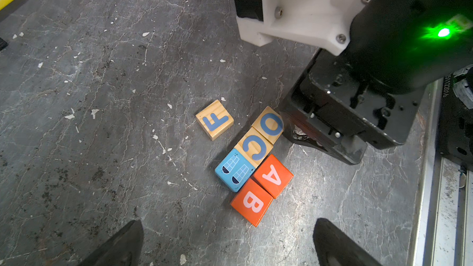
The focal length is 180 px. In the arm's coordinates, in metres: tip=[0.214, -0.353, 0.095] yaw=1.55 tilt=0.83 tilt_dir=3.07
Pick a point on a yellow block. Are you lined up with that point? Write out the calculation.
Yellow block: pixel (254, 146)
Going straight down, the gripper lands at: (223, 219)
Gap right in the image ≈ 0.030 m
Gap up in the image ≈ 0.065 m
Image right, in the arm's axes = (cos(yaw), sin(yaw)) = (cos(1.55), sin(1.55)) = (0.021, 1.000)
Image up, in the arm's axes = (-sin(yaw), cos(yaw)) = (-1.000, 0.021)
Move = gap right × image right + gap up × image up = 0.030 × (0.021, 1.000) + 0.065 × (-1.000, 0.021) = (-0.064, 0.031) m
Target = tip + move = (0.214, -0.353) + (-0.064, 0.031) = (0.150, -0.322) m
Distance to move = √((-0.064)² + 0.031²) = 0.071 m
Lined up (within 0.02 m)? 0.071 ≥ 0.02, so no
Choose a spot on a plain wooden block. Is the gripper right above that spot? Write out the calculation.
Plain wooden block: pixel (268, 124)
Going straight down, the gripper lands at: (223, 219)
Gap right in the image ≈ 0.046 m
Gap up in the image ≈ 0.088 m
Image right, in the arm's axes = (cos(yaw), sin(yaw)) = (cos(1.55), sin(1.55)) = (0.021, 1.000)
Image up, in the arm's axes = (-sin(yaw), cos(yaw)) = (-1.000, 0.021)
Move = gap right × image right + gap up × image up = 0.046 × (0.021, 1.000) + 0.088 × (-1.000, 0.021) = (-0.087, 0.048) m
Target = tip + move = (0.214, -0.353) + (-0.087, 0.048) = (0.127, -0.305) m
Distance to move = √((-0.087)² + 0.048²) = 0.099 m
Lined up (within 0.02 m)? 0.099 ≥ 0.02, so no
